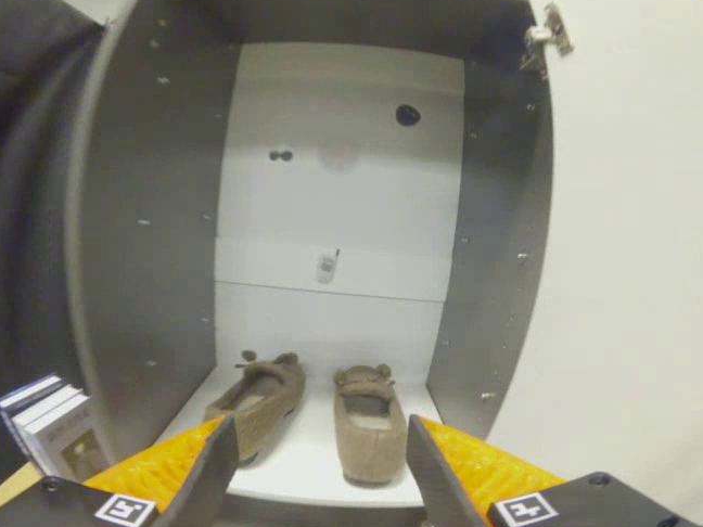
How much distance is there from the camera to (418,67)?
447 mm

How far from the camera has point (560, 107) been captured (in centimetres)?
20.7

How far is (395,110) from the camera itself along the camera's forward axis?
45.8 cm

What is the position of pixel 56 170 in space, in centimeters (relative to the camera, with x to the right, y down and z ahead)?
(-68.0, -26.5, 59.0)

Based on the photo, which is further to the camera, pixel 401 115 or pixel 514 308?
pixel 401 115

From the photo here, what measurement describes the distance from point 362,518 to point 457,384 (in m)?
0.286

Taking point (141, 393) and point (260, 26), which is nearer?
point (141, 393)

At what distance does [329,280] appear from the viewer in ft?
1.617

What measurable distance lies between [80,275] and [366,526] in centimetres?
50.7

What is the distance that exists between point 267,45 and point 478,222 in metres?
0.425

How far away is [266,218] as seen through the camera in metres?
0.473

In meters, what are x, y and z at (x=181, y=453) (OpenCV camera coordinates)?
(-0.059, 0.075, 0.097)

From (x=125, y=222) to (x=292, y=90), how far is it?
1.082 ft

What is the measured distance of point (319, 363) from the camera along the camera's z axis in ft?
1.692

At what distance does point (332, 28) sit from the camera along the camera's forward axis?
0.386 m

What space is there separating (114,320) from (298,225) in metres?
0.289

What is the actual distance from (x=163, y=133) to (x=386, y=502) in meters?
0.445

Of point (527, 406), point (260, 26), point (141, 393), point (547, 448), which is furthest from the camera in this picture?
point (260, 26)

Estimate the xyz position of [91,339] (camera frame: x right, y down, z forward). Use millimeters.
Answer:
(-194, 63, 208)

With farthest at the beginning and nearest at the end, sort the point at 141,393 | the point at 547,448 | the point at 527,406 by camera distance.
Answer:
the point at 141,393 > the point at 527,406 > the point at 547,448

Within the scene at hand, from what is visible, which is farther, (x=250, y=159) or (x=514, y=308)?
(x=250, y=159)

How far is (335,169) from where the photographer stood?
46.8cm

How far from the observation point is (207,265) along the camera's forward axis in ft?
1.478
